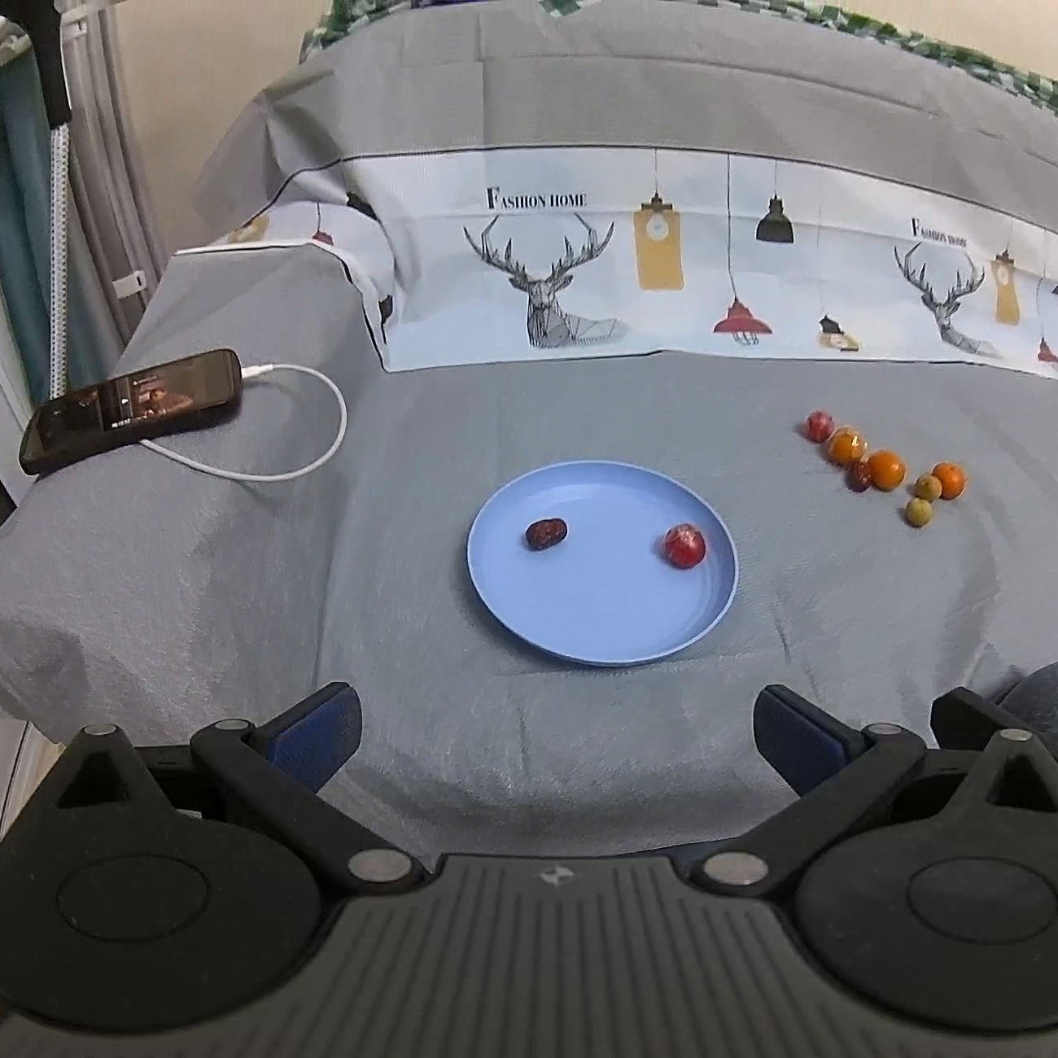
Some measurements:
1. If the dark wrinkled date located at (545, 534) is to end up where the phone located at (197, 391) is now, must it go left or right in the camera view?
Left
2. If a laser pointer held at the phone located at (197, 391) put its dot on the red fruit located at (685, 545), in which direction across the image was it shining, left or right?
Right
